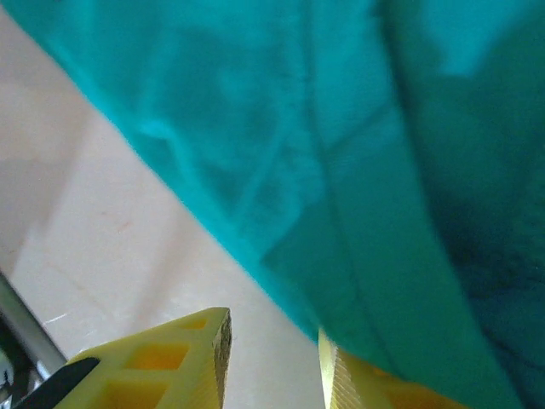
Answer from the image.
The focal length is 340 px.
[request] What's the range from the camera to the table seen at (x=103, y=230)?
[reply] 156 millimeters from the camera.
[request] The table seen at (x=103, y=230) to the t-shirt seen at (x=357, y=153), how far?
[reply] Estimated: 128 millimeters.
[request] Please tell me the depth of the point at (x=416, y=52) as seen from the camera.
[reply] 74 millimeters.
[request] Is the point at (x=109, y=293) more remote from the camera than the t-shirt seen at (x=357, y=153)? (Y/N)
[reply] Y
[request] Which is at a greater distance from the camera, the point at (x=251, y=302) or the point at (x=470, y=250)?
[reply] the point at (x=251, y=302)
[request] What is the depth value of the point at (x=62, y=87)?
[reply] That's 158 millimeters.
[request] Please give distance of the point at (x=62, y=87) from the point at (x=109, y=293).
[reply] It comes to 101 millimeters.
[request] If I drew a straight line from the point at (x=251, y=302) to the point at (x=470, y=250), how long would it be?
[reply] Roughly 68 millimeters.
